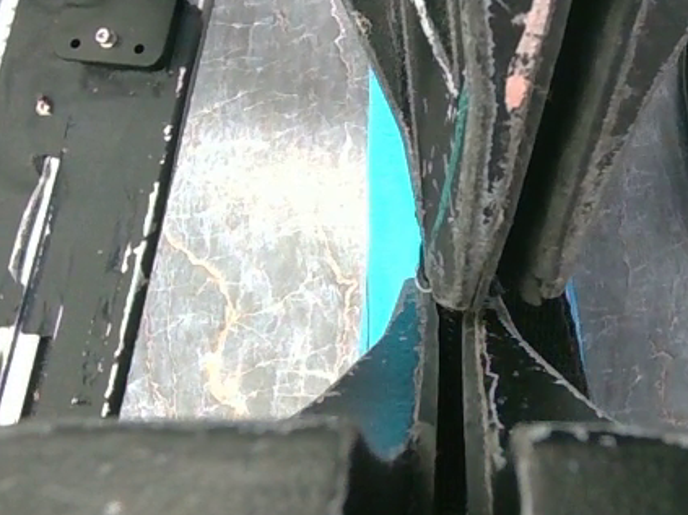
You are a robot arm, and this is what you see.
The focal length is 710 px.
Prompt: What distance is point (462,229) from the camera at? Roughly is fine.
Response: Somewhere near 10 cm.

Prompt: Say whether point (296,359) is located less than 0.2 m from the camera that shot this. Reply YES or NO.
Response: NO

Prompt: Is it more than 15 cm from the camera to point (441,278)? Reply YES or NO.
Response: NO

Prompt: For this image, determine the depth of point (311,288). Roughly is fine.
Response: About 38 cm from the camera.

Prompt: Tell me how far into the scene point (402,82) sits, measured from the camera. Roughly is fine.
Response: The camera is 11 cm from point (402,82).

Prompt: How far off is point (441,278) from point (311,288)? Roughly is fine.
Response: roughly 27 cm

